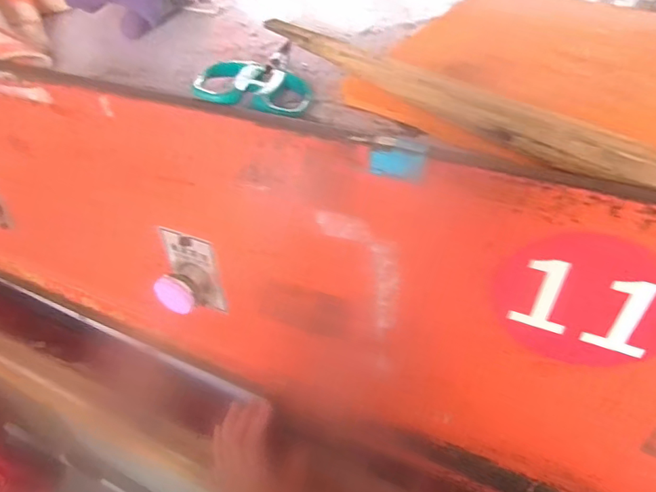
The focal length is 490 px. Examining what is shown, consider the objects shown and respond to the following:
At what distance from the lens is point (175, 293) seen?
42.7 cm

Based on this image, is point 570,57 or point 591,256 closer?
point 591,256

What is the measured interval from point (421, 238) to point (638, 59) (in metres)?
0.223

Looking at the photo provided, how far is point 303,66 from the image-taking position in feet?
1.437

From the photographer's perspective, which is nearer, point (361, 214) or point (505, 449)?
point (361, 214)

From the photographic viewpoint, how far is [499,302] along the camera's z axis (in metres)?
0.315

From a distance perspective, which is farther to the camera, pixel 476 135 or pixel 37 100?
pixel 37 100

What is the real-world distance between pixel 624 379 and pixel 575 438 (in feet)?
0.275

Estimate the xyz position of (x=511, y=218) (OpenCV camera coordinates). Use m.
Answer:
(0.097, -0.013, 0.275)

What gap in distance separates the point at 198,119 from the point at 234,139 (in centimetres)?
3.0

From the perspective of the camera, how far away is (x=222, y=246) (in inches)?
16.33

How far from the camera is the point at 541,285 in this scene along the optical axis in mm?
293

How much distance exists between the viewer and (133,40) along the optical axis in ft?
1.687

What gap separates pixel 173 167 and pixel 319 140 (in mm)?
134

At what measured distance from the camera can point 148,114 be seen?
359 mm

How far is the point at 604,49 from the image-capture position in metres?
0.406

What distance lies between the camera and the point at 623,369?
301mm

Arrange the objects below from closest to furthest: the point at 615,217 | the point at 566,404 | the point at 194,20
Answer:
1. the point at 615,217
2. the point at 566,404
3. the point at 194,20

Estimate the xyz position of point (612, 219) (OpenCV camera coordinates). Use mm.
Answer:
(139, -11, 254)

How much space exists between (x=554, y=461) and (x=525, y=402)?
59 mm

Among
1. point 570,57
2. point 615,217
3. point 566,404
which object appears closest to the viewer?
point 615,217

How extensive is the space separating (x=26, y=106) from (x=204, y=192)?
7.16 inches

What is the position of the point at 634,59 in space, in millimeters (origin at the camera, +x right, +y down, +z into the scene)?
(220, -131, 392)
